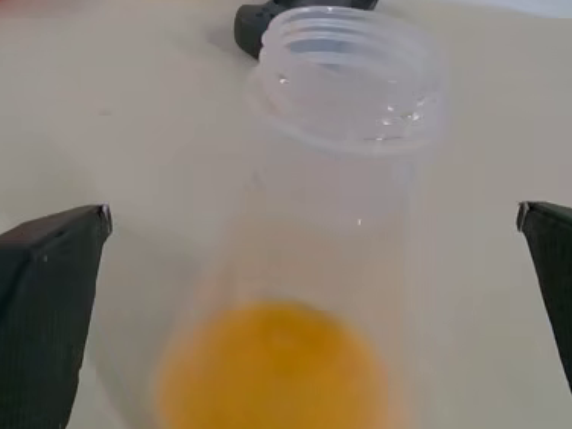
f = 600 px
Query: distance from camera to point (25, 265)? [centimeters]
Result: 7.0 cm.
Query: So how far away from us is point (82, 294) in this picture? [centimeters]
Result: 8.8 cm.
Query: Tell me the distance between the camera and point (569, 242). [centimeters]
Result: 8.7 cm.
Query: What is the depth value of point (571, 230)? [centimeters]
Result: 8.6 cm.
